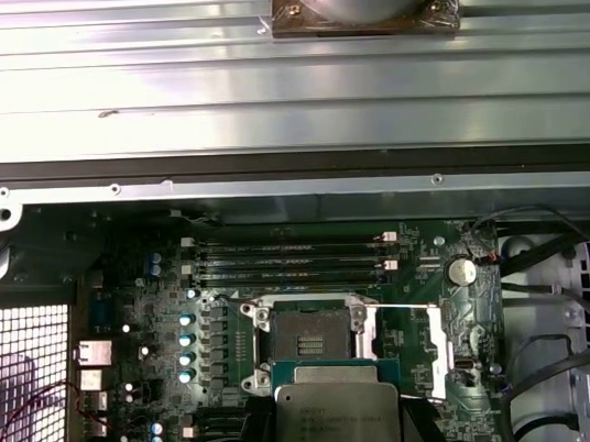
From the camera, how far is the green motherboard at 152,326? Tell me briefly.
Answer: The distance from the camera to the green motherboard at 152,326 is 12.9 inches.
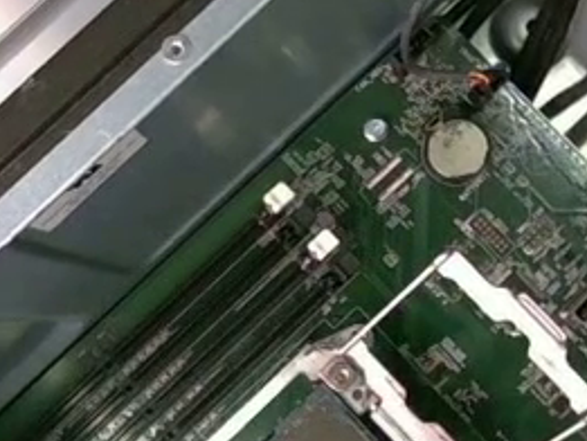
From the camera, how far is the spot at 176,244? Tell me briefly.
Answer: The distance from the camera to the spot at 176,244 is 11.6 inches.
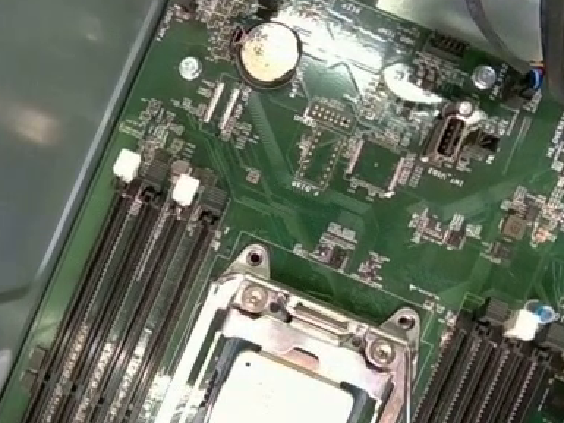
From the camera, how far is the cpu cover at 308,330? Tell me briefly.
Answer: The distance from the camera to the cpu cover at 308,330 is 7.6 inches.
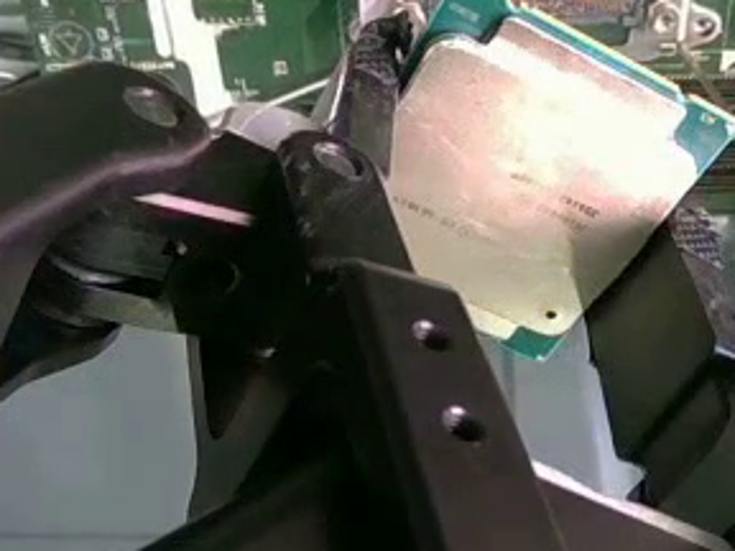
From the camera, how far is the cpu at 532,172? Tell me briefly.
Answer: The distance from the camera to the cpu at 532,172 is 5.5 inches.
